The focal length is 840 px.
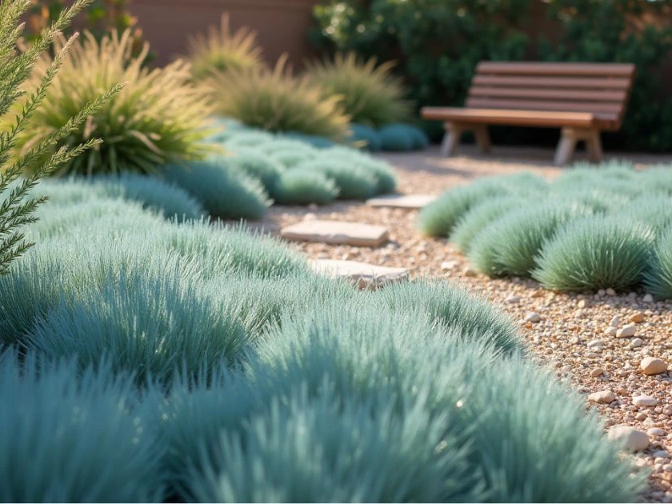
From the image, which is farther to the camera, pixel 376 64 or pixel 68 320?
pixel 376 64

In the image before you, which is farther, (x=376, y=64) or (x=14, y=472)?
(x=376, y=64)

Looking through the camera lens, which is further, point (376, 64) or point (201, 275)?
point (376, 64)

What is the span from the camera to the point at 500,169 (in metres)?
8.19

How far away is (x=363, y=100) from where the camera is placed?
34.1 feet

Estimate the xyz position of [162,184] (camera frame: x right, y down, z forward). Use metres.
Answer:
(-0.99, -0.39, 4.76)

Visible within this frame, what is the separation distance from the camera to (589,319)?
3.12 meters

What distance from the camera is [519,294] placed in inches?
137

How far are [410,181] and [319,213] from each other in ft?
6.28

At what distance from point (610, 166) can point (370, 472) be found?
17.5 ft

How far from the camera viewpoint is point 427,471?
137cm

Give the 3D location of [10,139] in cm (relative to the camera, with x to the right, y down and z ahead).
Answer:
(-89, -31, 227)

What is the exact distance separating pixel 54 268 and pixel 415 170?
5.65 meters

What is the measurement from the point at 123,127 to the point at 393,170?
2360 mm

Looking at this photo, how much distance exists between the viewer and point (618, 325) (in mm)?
3027

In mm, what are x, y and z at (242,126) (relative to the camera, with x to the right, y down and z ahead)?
(-937, -1258, 8391)

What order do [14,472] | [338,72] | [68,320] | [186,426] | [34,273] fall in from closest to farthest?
[14,472]
[186,426]
[68,320]
[34,273]
[338,72]

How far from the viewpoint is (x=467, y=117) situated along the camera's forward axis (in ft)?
30.0

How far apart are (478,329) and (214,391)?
101 centimetres

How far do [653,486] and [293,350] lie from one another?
2.74 feet

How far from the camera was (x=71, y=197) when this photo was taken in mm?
4238

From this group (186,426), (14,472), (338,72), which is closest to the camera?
(14,472)

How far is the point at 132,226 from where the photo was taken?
3.36 metres
